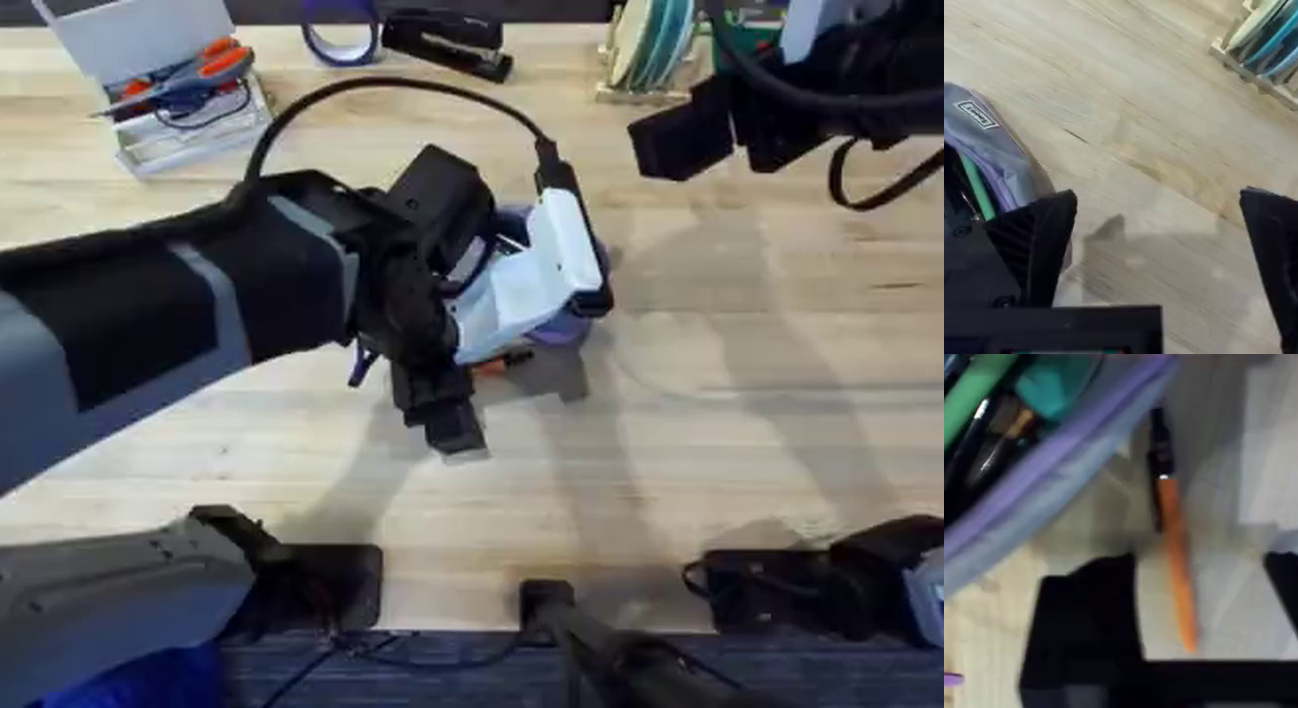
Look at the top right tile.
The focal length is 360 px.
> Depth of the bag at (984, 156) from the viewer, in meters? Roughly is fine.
Roughly 0.31 m.
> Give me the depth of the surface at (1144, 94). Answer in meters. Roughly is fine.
Roughly 0.42 m from the viewpoint.
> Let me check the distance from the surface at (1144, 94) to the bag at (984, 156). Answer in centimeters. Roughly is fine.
It's about 19 cm.
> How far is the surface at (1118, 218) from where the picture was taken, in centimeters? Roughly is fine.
That's 39 cm.
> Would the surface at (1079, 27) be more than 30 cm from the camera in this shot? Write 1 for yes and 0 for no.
1
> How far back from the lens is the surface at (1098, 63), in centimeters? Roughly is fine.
Approximately 42 cm.
